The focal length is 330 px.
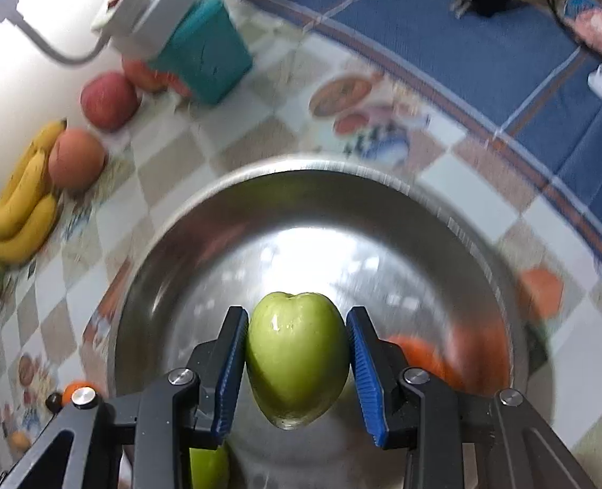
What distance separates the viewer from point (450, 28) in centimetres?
22.2

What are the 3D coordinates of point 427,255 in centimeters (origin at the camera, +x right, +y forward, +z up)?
(6.5, 15.9, -0.6)

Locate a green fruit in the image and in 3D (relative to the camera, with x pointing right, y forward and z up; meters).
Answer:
(297, 367), at (-0.001, 0.095, -0.038)

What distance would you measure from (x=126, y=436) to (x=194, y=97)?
0.955ft

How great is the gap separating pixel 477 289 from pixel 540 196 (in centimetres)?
8.2

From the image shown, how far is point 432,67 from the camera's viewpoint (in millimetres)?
213

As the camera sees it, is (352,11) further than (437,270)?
Yes

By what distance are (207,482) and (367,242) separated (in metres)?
0.163

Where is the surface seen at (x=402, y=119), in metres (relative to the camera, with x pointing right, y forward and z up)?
(0.070, 0.205, 0.086)

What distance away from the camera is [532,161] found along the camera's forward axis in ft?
0.534

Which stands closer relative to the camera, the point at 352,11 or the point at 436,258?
the point at 436,258

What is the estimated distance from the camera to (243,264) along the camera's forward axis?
0.208m

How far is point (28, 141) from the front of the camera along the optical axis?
33.5 cm

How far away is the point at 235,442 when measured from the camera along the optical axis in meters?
0.168

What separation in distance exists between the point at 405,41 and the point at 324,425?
11.58 inches

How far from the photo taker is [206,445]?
2.51 inches

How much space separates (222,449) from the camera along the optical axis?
0.490 feet

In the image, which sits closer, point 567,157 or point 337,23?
point 567,157

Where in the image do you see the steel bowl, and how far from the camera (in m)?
(200, 207), 0.198 m
